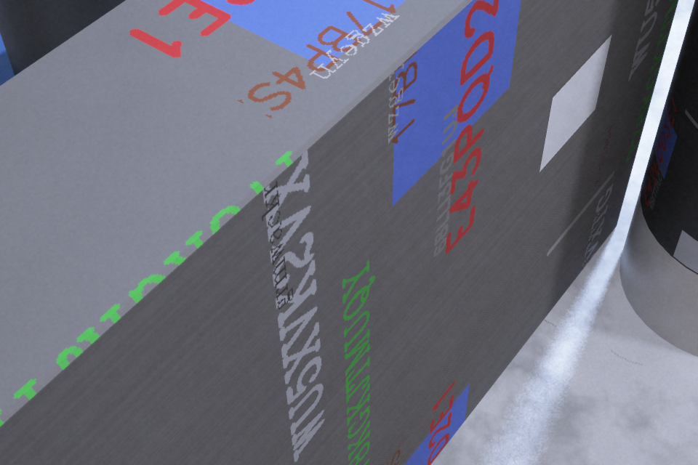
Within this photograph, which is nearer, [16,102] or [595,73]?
[16,102]

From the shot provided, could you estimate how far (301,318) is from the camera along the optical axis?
0.199 metres

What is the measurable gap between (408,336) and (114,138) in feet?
0.361

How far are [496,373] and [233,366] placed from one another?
18.5 cm

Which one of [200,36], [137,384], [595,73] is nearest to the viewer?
[137,384]

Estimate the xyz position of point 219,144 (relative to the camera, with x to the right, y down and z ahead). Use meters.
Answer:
(-0.022, -0.015, 0.170)

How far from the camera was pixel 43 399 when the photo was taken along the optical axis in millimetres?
142

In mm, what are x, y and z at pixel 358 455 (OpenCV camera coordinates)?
(3, 59, 269)

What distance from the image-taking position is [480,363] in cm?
32.9

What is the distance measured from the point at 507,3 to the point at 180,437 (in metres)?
0.109

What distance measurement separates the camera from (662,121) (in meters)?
0.334

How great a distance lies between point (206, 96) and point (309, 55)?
21 millimetres

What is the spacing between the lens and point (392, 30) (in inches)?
7.46

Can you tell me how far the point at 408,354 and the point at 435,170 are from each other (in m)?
0.063

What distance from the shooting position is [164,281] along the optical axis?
153 millimetres

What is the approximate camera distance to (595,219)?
36.7cm

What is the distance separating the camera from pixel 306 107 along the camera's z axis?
0.176 meters

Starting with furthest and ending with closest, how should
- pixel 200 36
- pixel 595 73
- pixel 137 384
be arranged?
pixel 595 73 → pixel 200 36 → pixel 137 384

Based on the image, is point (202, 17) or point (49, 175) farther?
point (202, 17)

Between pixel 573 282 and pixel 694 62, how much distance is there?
112 millimetres

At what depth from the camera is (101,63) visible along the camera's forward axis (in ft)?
0.606

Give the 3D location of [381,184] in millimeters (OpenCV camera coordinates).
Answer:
(6, -9, 201)

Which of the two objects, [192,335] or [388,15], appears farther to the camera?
[388,15]
